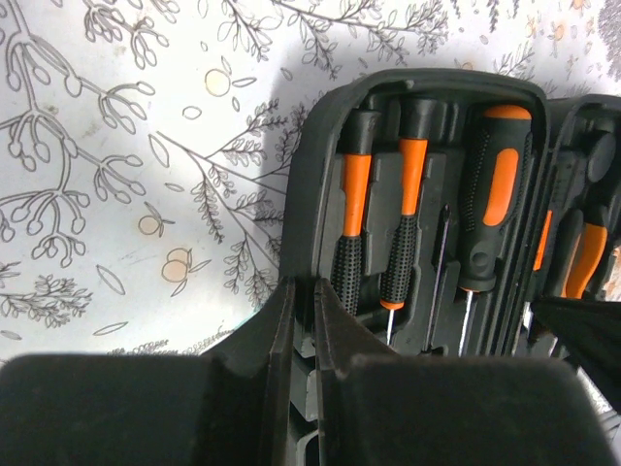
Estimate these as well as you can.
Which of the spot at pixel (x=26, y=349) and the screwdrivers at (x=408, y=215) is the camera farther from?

The screwdrivers at (x=408, y=215).

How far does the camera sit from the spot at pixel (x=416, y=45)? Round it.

The camera is 17 cm from the spot at pixel (x=416, y=45).

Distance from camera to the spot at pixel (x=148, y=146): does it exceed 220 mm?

no

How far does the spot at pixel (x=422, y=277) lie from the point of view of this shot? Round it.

Its depth is about 18 cm.

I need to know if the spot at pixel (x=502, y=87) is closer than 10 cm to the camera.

no

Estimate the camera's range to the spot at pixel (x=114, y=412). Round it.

Around 3 cm.

